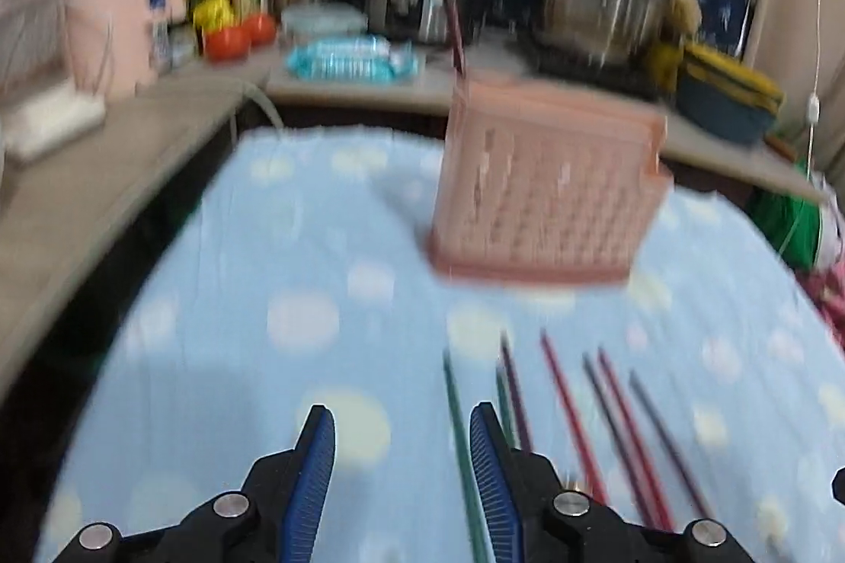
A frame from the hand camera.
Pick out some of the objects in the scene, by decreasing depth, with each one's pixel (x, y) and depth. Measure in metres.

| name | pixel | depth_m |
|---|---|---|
| red tomato | [261, 28] | 0.771 |
| red tomato | [229, 43] | 0.695 |
| red chopstick | [589, 463] | 0.253 |
| red chopstick | [663, 520] | 0.224 |

